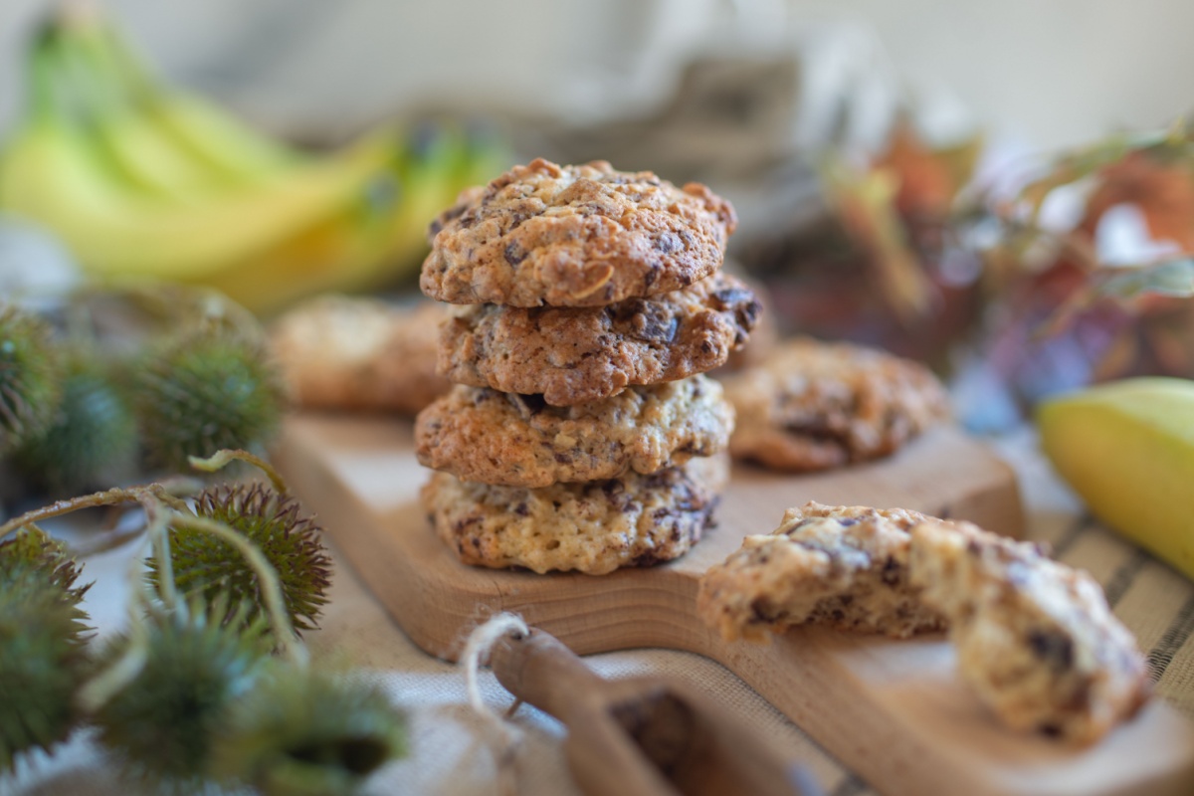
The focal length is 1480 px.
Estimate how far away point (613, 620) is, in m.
0.331
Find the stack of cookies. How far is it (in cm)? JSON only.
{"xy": [580, 368], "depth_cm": 31.1}
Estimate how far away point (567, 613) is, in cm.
32.7
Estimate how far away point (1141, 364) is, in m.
0.442
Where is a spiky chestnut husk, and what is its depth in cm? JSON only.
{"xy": [268, 536], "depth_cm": 31.2}
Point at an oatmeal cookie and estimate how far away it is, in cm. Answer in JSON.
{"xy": [574, 238], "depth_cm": 30.2}
